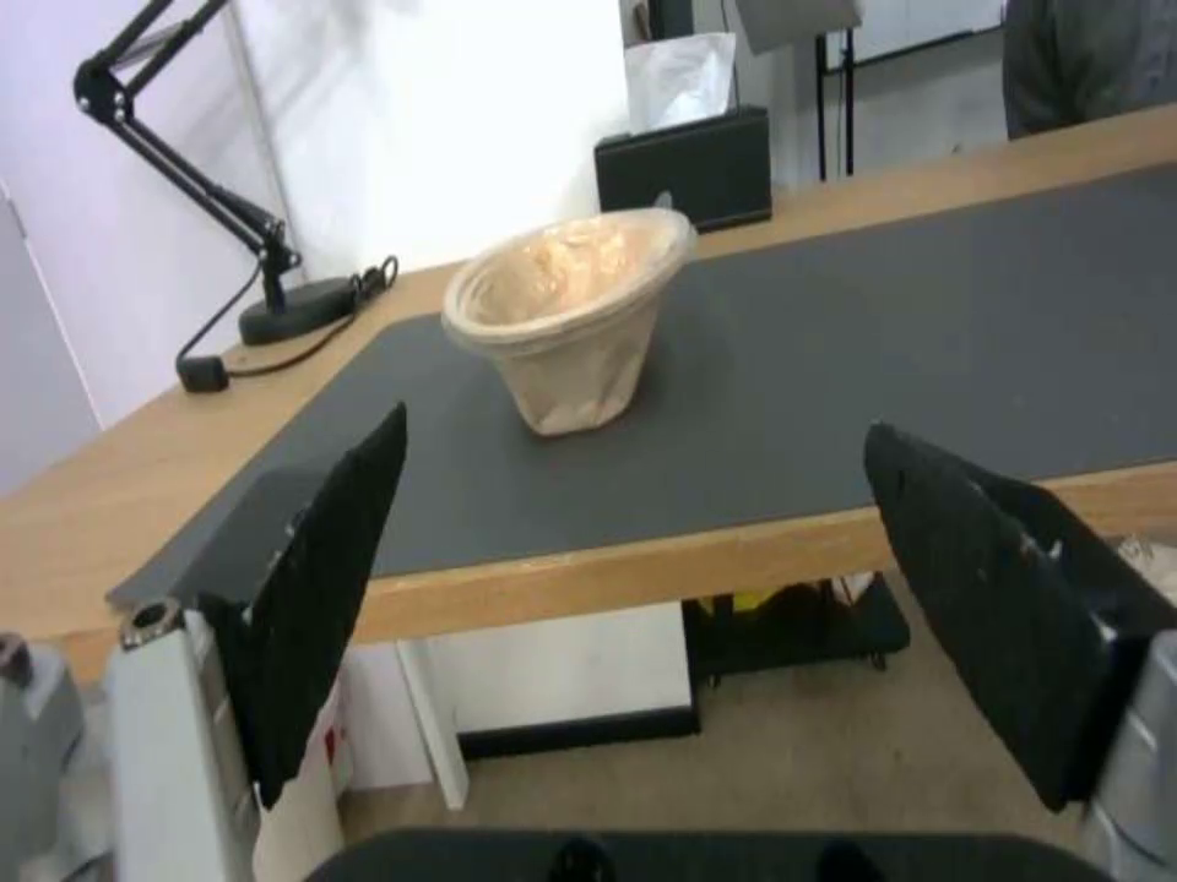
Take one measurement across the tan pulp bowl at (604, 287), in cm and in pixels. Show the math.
True size ≈ 14.0 cm
Edge pixels: (500, 375), (687, 218)
Size in the image = sqrt((687 - 500)^2 + (375 - 218)^2) = 244 px
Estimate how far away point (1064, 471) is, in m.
0.24
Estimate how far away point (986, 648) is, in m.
0.09
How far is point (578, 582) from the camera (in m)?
0.27
